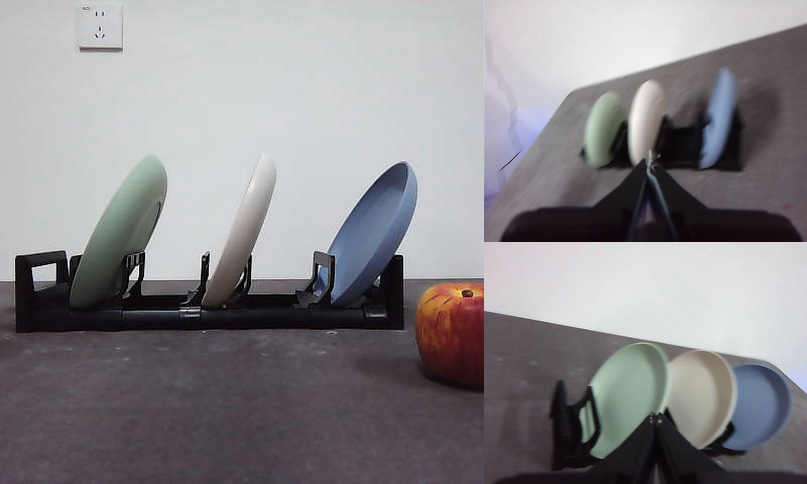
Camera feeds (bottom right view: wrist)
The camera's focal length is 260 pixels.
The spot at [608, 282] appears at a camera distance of 718 millimetres.
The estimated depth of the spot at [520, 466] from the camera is 380 millimetres.
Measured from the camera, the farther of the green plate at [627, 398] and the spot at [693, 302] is the spot at [693, 302].
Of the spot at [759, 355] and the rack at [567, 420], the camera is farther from the spot at [759, 355].
